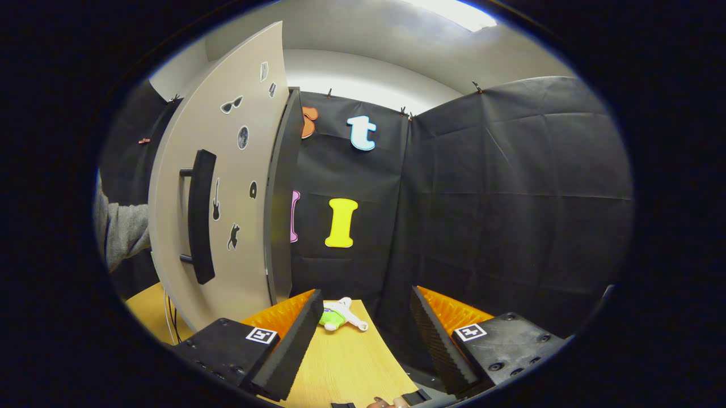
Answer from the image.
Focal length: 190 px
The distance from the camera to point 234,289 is 20.7 centimetres.
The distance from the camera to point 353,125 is 97.0 centimetres.
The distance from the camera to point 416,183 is 97.0 centimetres.
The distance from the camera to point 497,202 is 55.3 centimetres.
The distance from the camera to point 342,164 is 96.3 centimetres.
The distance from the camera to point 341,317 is 56.3 centimetres.
